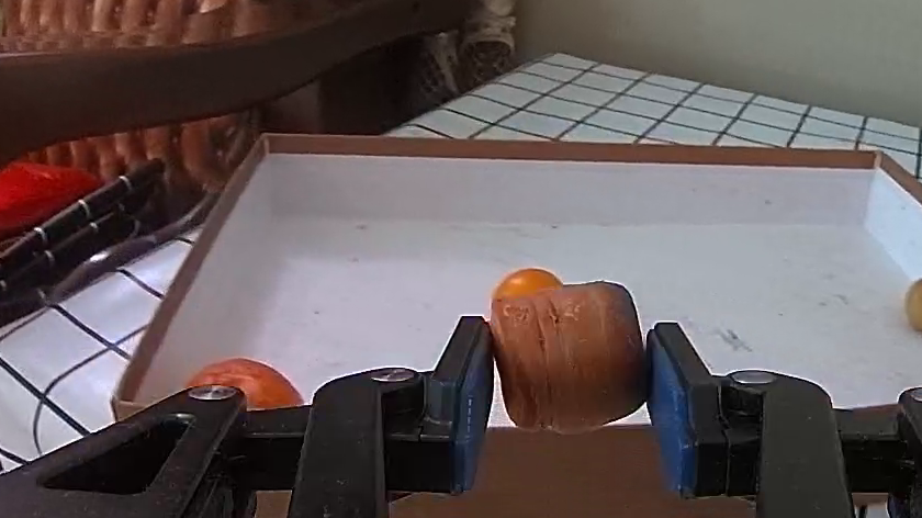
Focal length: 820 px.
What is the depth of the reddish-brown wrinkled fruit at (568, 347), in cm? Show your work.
True size ≈ 2.6 cm
Opposite edges: (558, 288), (583, 431)
Size in the image = √((583 − 558)² + (431 − 288)²) = 145 px
Depth = focal length × true size ÷ size in the image = 820 × 2.6 ÷ 145 = 14.7 cm
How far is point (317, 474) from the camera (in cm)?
7.7
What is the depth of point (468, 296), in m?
0.351
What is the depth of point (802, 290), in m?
0.373
